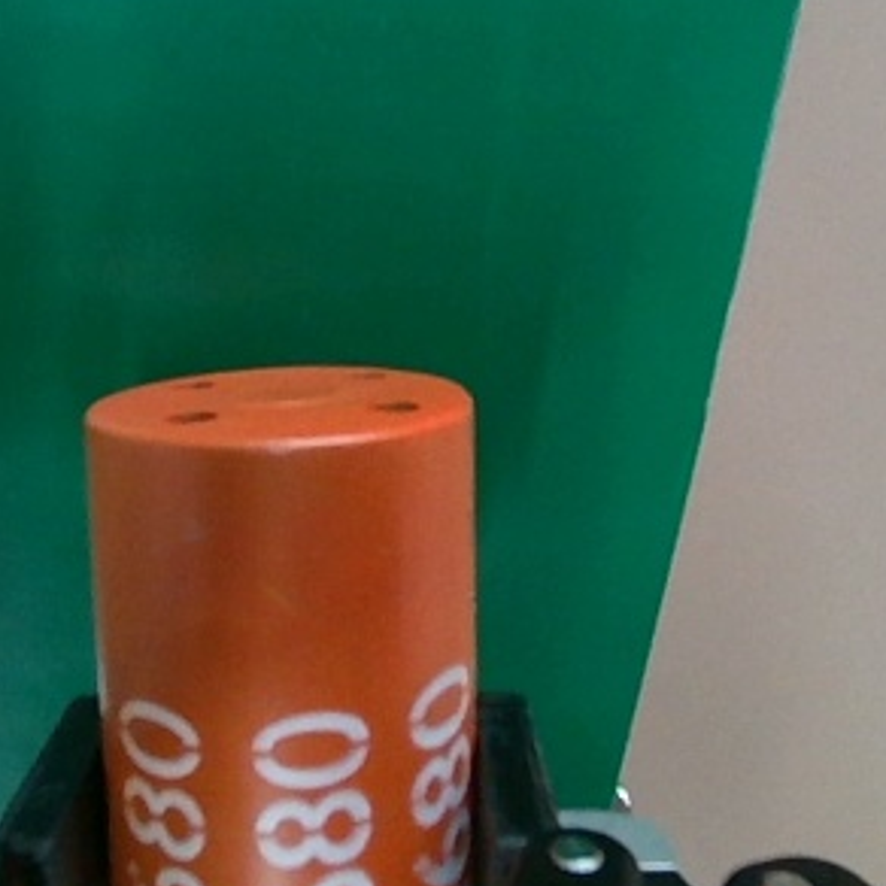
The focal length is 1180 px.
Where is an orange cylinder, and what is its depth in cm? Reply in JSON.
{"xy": [280, 514], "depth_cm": 11.5}
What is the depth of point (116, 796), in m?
0.13
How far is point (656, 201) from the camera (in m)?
0.18
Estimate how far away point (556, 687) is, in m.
0.20
